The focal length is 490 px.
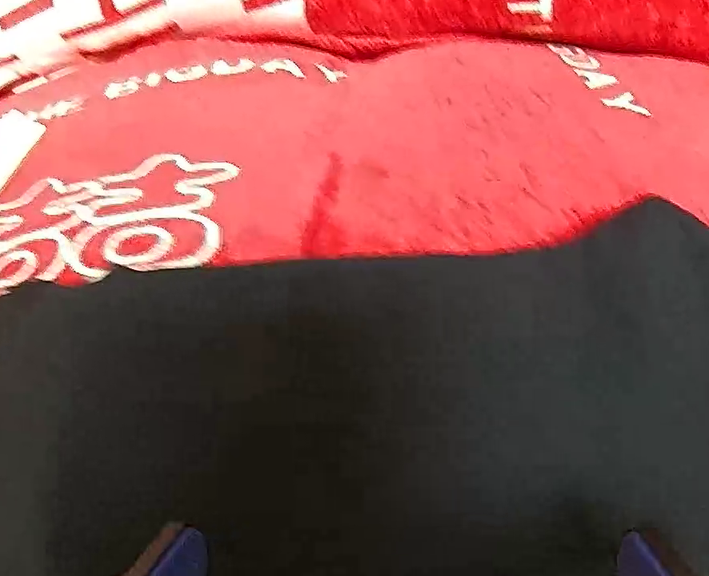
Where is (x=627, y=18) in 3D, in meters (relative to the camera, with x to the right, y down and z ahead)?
(0.208, -0.233, 0.316)

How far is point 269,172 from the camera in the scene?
0.923 ft

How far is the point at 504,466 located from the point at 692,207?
0.184 metres

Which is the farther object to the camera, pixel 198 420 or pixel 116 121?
pixel 116 121

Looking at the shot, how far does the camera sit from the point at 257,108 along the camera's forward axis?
325 mm

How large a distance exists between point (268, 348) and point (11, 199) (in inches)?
9.48

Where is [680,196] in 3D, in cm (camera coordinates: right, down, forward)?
(16.9, -5.7, 21.9)

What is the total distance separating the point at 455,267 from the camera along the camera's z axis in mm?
172

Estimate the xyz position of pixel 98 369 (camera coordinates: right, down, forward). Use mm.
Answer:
(-92, 25, 158)

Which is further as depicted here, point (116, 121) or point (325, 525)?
point (116, 121)

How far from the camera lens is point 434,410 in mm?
142

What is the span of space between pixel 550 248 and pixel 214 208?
17.0 centimetres

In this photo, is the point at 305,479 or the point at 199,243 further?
the point at 199,243

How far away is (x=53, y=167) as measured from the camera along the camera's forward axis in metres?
0.284

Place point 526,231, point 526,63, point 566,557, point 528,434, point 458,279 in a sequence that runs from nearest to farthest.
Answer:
point 566,557 < point 528,434 < point 458,279 < point 526,231 < point 526,63

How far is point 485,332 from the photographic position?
15.6 cm

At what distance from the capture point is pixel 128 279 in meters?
0.180

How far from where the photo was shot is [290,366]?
155 mm

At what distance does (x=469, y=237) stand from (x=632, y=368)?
0.315 feet

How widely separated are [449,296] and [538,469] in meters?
0.064

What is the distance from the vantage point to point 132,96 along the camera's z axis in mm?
336

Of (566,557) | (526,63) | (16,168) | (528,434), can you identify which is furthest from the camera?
(526,63)

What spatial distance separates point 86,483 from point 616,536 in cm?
16.7
